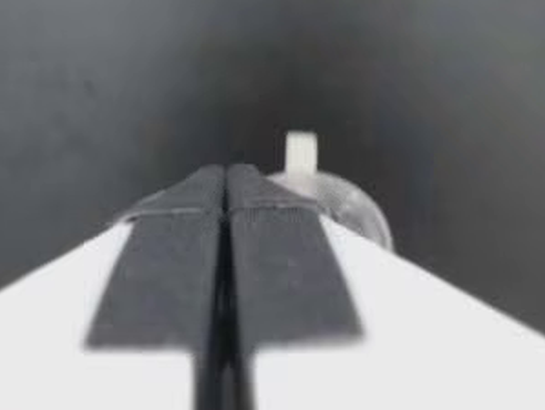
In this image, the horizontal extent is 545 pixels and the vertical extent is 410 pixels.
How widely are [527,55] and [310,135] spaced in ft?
0.258

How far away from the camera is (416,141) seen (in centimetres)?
35.6

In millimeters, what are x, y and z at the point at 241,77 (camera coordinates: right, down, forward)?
(-10, -40, 367)

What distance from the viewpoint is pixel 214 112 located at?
0.359 metres

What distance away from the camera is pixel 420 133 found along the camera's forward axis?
1.175ft

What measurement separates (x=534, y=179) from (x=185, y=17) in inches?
4.85

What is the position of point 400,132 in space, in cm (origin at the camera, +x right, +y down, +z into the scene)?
(3.9, -2.2, 35.8)

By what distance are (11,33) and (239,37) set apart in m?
0.074

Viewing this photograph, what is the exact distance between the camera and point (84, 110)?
1.172 feet

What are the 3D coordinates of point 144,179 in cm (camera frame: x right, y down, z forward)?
(-3.8, -0.8, 34.4)

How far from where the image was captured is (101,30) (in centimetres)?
37.5

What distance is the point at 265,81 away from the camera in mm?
367

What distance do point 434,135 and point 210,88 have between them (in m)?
0.071

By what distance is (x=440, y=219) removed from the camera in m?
0.342

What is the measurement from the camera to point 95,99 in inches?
14.16

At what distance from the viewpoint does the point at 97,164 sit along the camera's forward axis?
34.7 cm
